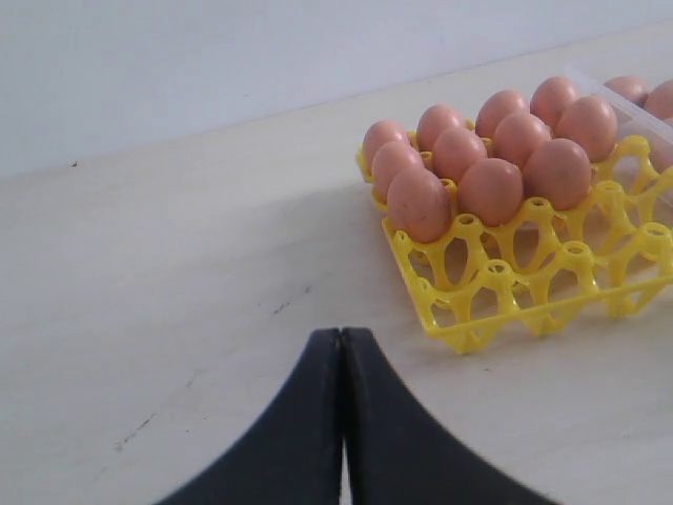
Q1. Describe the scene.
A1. Brown eggs sit in a yellow plastic tray on a pale surface, with some of the tray's front spaces empty. At the right edge there is a translucent plastic item with more eggs beside it. A dark pointed shape, likely part of the gripper, rises from the bottom of the view.

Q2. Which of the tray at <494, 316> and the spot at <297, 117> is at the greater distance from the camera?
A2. The spot at <297, 117>.

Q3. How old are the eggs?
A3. I can't tell the eggs' age from a photo.

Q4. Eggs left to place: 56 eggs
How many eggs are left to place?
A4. 56 eggs

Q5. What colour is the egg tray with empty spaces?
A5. It is yellow.

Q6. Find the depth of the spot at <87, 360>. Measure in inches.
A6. ~14.5 in.

